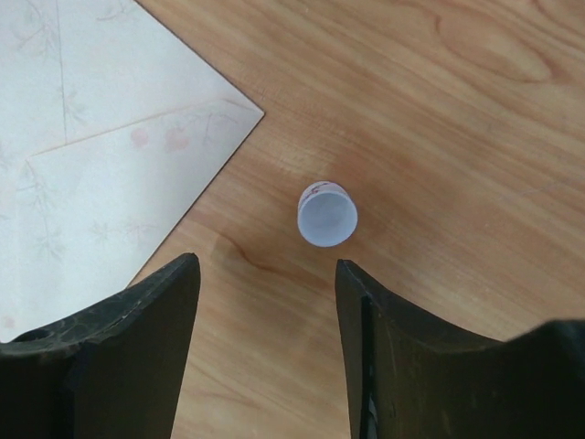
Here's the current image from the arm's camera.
please estimate depth for pixel x=398, y=270 -> Approximately 158 millimeters
What is the depth value of pixel x=357, y=304? -> Approximately 99 millimeters
Which sits further from the lens, pixel x=412, y=326 or pixel x=398, y=277? -> Pixel x=398, y=277
Can you tell how far pixel x=545, y=57 is from the camera? -> Approximately 137 millimeters
Range to pixel x=482, y=28? -> Approximately 137 millimeters
